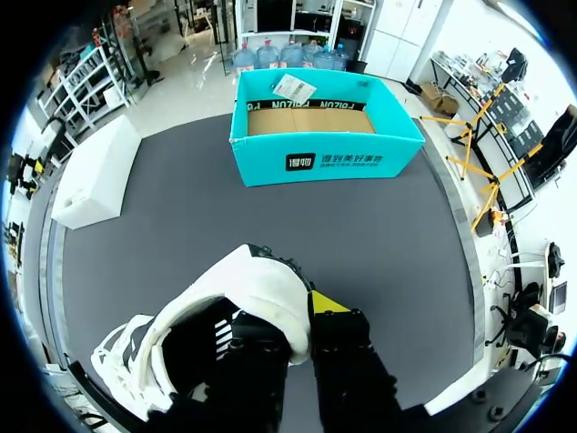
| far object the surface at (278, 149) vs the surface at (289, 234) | The surface at (289, 234) |
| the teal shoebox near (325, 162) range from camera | 38.0 cm |
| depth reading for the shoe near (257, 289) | 8.5 cm |
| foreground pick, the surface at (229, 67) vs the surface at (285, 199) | The surface at (285, 199) |
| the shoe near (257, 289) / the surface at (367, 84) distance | 62.2 cm |
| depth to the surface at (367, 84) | 44.5 cm |
